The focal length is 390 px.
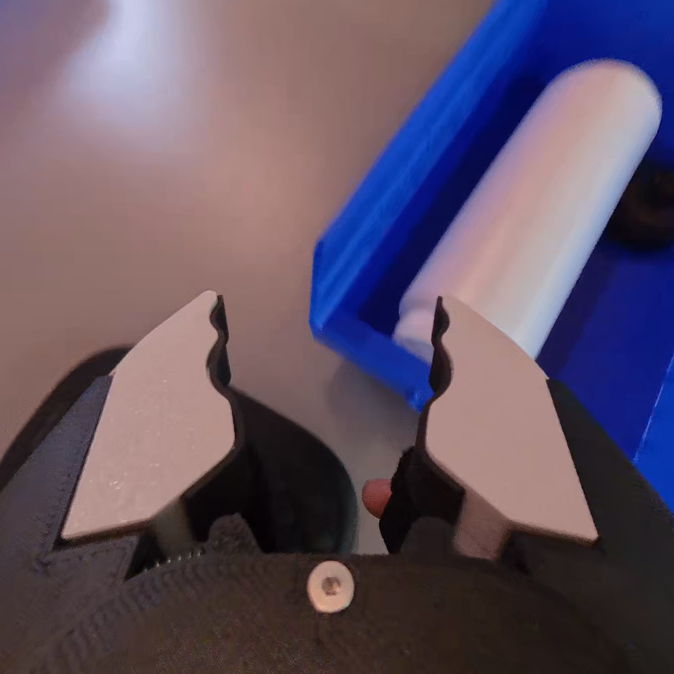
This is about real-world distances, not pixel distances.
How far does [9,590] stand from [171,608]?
0.080ft

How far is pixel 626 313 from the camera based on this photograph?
0.257 m

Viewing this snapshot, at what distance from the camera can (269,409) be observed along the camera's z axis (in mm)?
224

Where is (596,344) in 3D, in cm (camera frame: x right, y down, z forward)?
(16.4, 0.4, 25.1)

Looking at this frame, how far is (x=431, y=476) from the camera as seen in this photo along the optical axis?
0.072 meters

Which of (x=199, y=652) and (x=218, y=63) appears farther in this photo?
(x=218, y=63)

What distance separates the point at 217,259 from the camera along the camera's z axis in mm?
255

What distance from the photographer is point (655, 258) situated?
10.57 inches

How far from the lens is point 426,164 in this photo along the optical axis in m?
0.217

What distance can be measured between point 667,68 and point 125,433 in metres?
0.375

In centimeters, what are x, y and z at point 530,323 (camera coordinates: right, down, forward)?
(9.7, -0.8, 19.6)

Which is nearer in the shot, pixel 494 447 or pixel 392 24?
pixel 494 447

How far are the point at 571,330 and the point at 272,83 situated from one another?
0.284 m

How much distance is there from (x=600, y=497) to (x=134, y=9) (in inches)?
17.36

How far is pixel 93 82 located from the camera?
288mm

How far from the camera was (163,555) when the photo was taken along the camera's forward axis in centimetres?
6.6

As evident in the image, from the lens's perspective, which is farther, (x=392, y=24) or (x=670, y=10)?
(x=392, y=24)
